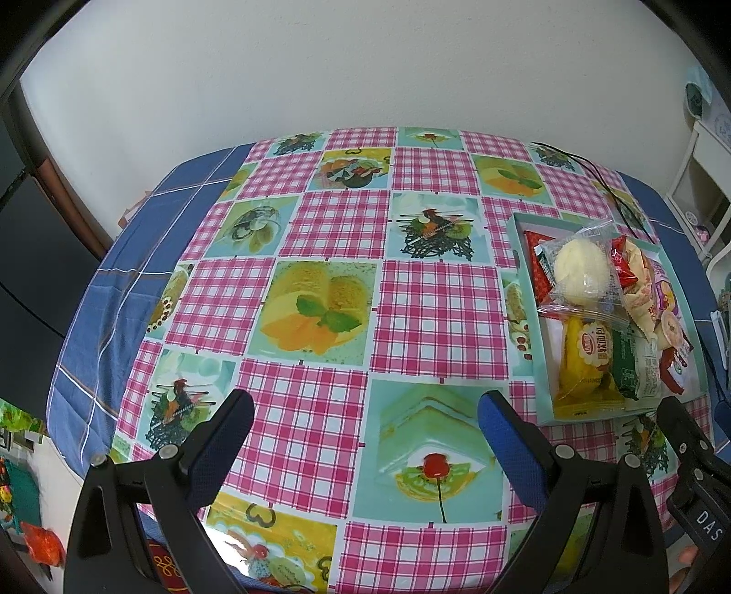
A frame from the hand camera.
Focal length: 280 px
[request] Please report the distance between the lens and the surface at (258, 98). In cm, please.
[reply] From the viewpoint of this photo, the surface at (258, 98) is 42.5 centimetres away.
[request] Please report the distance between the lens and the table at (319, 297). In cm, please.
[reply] From the viewpoint of this photo, the table at (319, 297) is 28.1 centimetres away.
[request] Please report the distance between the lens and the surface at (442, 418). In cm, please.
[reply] From the viewpoint of this photo, the surface at (442, 418) is 20.9 centimetres away.
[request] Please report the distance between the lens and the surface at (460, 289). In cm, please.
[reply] From the viewpoint of this photo, the surface at (460, 289) is 26.9 centimetres away.
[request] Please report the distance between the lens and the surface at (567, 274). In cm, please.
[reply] From the viewpoint of this photo, the surface at (567, 274) is 18.7 centimetres away.
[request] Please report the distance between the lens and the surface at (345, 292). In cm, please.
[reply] From the viewpoint of this photo, the surface at (345, 292) is 28.1 centimetres away.
